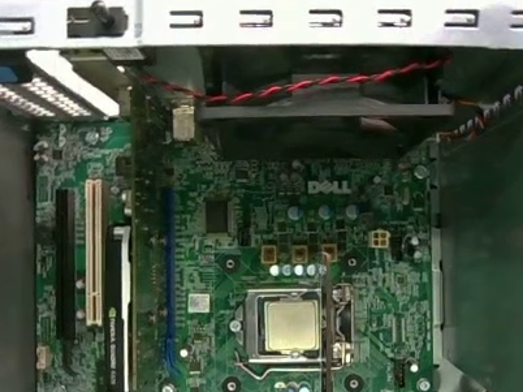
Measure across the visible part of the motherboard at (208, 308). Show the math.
True size ~ 24.2 cm
Edges: (38, 308), (431, 308)
Size in the image = 431 - 38 = 393 px
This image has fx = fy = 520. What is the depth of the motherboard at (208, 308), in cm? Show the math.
Depth = focal length * true size / size in the image = 520 * 24.2 / 393 = 32.0 cm
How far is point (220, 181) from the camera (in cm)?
32.0
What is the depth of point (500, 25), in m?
0.17
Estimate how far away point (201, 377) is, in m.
0.32
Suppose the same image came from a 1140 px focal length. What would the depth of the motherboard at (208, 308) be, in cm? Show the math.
Depth = focal length * true size / size in the image = 1140 * 24.2 / 393 = 70.2 cm
